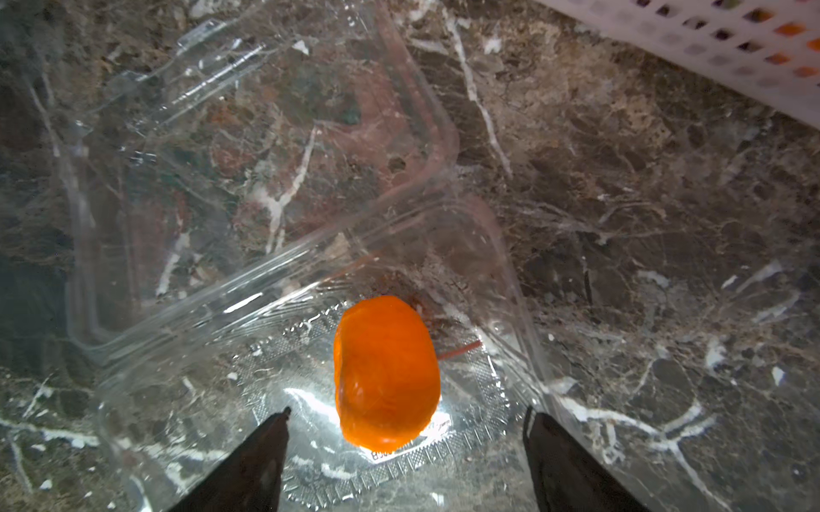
<question>To put the white basket @ x=747, y=36 at the orange @ x=385, y=365, which way in the frame must it move? Answer with up or down.</question>
<answer>down</answer>
<question>When the white basket @ x=747, y=36 is moved to the orange @ x=385, y=365, does it go right or left in the photo?</question>
<answer>left</answer>
<question>Which horizontal direction in the frame leads the white basket @ x=747, y=36 to the container @ x=288, y=121?</question>
<answer>left</answer>
<question>With respect to the camera, is the container @ x=288, y=121 moved farther or closer when it's brought to the white basket @ x=747, y=36?</question>
<answer>closer</answer>
<question>In which vertical direction, as seen in the image, should the gripper move to get farther from the container @ x=288, y=121?</question>
<answer>down</answer>
